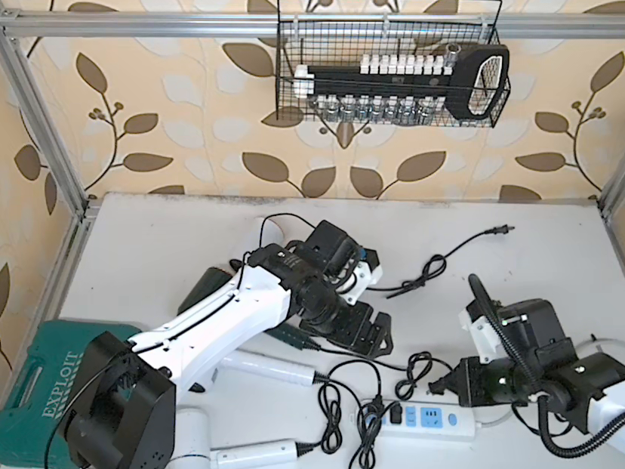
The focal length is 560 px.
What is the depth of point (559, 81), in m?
1.028
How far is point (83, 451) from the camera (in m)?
0.504
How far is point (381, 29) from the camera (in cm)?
92.4
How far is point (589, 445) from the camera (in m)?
0.534
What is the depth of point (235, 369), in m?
0.937
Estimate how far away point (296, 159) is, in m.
1.176
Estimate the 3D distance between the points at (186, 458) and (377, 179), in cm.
69.9
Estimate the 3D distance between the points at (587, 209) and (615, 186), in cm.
7.4
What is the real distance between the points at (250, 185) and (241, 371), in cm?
45.4
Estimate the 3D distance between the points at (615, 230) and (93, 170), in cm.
116.1
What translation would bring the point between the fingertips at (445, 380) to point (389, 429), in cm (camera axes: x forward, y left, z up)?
2.8, 8.1, -8.4
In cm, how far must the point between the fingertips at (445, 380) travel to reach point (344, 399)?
17.9
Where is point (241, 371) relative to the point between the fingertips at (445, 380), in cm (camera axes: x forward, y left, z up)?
10.2, 32.5, -0.8
